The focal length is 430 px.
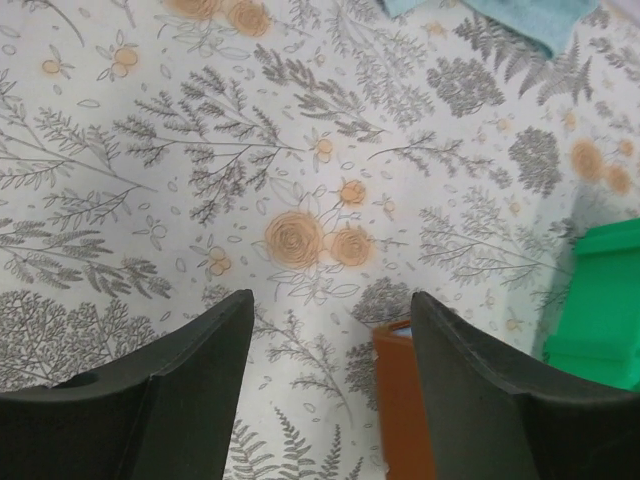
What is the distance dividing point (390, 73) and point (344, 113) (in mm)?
55

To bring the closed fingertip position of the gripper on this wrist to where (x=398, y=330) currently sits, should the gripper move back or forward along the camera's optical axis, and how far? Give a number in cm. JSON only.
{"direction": "forward", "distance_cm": 13.3}

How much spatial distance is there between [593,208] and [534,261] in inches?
3.51

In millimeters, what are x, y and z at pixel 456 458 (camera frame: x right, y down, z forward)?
(31, 49, 95)

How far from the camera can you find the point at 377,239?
1.018ft

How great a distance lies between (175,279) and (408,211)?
170mm

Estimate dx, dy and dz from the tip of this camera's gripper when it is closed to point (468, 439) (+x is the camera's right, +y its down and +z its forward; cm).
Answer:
(2.6, 2.0, -6.3)

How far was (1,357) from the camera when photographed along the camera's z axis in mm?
235

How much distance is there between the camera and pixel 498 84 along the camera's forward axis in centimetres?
36.7

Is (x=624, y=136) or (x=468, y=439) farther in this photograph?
(x=624, y=136)

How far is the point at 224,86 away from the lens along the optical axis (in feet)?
0.97

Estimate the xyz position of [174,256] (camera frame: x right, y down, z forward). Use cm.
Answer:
(-8.9, 1.0, 26.8)

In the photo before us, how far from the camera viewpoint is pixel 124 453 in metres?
0.06

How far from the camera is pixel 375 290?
304mm

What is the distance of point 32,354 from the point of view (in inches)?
9.41

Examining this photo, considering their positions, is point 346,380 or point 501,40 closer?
point 346,380

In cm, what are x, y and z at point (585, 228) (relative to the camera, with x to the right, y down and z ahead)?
(23.8, -1.0, 37.2)

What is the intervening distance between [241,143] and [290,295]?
10.7 centimetres

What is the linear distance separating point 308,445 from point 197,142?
0.21 m

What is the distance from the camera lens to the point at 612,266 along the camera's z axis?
322 millimetres

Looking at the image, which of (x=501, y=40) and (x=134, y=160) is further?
(x=501, y=40)

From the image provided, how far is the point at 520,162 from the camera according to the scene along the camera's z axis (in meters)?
0.36

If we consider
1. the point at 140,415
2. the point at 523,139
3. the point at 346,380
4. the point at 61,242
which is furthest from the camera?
the point at 523,139

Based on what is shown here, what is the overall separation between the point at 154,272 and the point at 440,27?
298 millimetres

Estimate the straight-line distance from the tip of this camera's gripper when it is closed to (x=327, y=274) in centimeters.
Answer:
14.6

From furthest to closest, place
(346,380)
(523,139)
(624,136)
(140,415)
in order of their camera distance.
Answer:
(624,136)
(523,139)
(346,380)
(140,415)

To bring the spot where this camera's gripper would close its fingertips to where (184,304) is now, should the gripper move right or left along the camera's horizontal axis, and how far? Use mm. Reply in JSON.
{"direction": "left", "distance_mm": 87}
